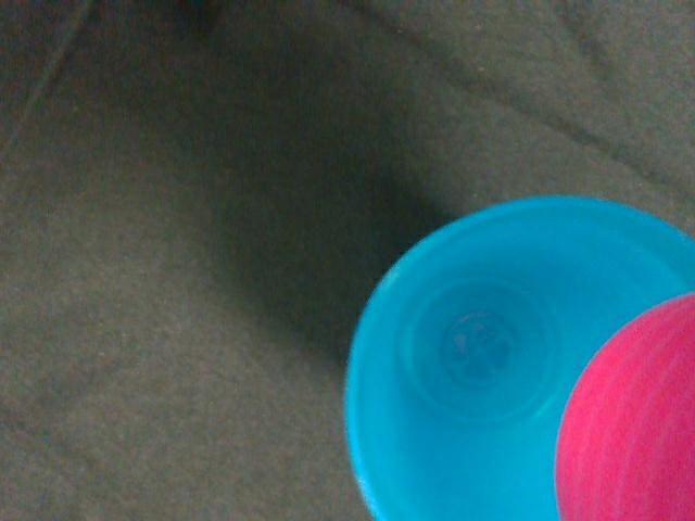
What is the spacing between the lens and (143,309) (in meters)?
0.220

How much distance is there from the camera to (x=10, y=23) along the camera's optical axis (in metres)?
0.220

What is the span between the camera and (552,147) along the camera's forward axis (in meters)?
0.217

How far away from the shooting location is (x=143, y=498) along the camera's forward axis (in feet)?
0.723

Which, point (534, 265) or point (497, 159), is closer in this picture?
point (534, 265)

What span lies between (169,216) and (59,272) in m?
0.041

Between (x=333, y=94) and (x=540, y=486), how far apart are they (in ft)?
0.439

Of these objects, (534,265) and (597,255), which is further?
(534,265)

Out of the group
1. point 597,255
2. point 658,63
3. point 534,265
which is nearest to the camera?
point 597,255

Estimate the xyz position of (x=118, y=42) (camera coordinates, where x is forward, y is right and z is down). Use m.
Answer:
(0.219, -0.076, -0.072)

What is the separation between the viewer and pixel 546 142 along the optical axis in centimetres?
21.7

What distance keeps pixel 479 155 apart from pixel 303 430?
108 millimetres

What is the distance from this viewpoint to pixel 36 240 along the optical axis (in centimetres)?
22.0

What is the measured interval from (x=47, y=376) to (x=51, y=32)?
0.373 feet

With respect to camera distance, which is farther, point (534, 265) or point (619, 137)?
point (619, 137)

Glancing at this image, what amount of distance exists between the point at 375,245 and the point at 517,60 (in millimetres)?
76

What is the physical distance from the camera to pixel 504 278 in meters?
0.202

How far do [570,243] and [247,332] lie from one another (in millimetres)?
112

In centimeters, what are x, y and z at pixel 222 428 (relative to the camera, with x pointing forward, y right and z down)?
(22.0, -4.2, 5.5)

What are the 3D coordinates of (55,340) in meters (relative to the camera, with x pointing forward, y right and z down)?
(0.221, -0.097, 0.026)

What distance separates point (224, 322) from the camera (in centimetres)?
22.0

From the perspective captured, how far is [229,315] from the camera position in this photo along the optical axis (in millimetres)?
219

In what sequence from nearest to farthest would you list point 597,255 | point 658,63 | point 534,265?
point 597,255 → point 534,265 → point 658,63
